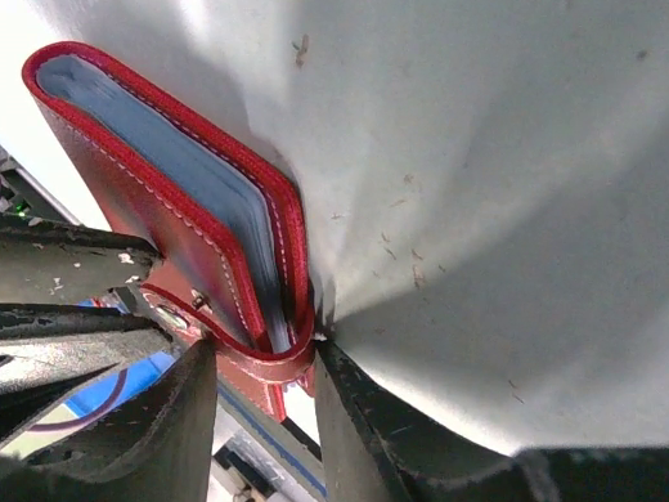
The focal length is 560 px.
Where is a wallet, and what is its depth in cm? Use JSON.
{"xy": [189, 193], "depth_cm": 10.4}
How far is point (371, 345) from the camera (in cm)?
12.3
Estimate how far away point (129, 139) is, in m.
0.11
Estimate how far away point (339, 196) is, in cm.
9.0
